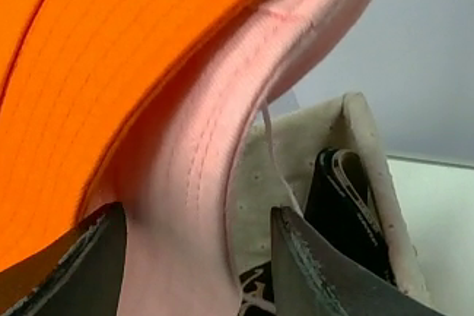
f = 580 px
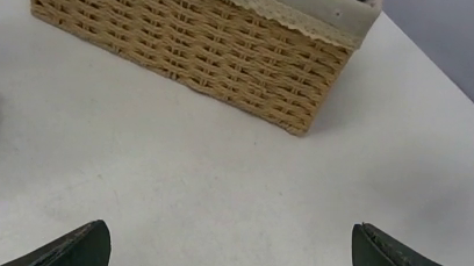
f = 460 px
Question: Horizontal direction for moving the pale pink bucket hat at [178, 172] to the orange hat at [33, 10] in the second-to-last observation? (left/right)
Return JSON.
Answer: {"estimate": "left"}

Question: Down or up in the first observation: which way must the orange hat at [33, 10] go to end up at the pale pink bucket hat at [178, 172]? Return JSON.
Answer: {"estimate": "down"}

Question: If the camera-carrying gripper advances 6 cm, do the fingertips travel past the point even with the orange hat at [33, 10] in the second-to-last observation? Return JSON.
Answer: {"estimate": true}

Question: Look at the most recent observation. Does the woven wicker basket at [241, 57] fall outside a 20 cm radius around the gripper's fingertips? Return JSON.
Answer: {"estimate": true}

